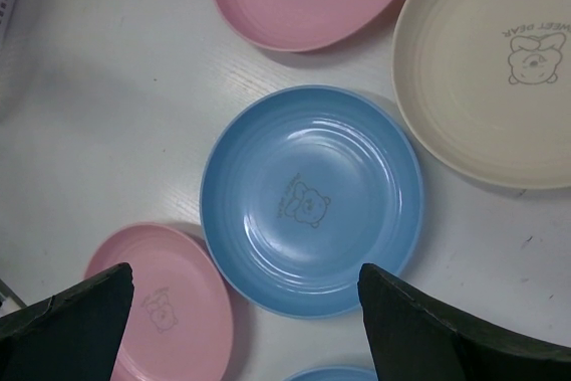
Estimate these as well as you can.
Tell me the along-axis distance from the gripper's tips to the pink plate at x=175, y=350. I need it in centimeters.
about 8.3 centimeters

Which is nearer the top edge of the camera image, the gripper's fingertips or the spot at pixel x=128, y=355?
the gripper's fingertips

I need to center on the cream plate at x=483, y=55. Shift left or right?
right

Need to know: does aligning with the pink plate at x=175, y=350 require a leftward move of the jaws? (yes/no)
yes

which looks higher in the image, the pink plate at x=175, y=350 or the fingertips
the fingertips

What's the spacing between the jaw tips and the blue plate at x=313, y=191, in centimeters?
about 21.7 centimeters

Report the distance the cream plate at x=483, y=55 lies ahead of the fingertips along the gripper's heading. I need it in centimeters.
about 20.7 centimeters

